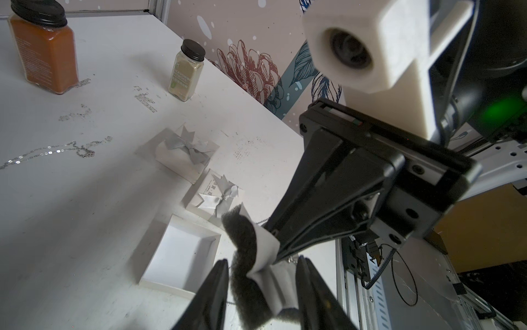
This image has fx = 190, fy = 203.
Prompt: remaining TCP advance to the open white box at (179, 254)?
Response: 10.4 centimeters

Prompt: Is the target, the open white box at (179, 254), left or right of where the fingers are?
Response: left

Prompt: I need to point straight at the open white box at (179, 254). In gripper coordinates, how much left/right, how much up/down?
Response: left: 11.0 centimeters, down: 12.4 centimeters

